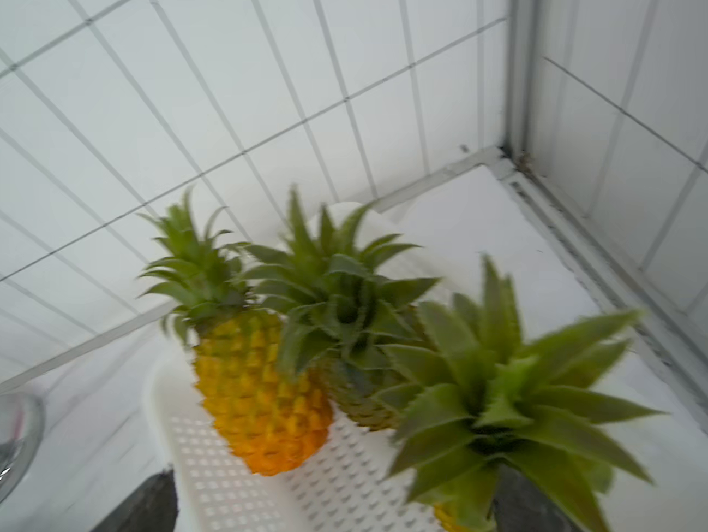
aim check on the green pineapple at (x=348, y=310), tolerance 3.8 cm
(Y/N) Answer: Y
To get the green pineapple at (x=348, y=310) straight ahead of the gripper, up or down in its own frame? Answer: down
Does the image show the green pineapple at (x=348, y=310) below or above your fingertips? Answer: above
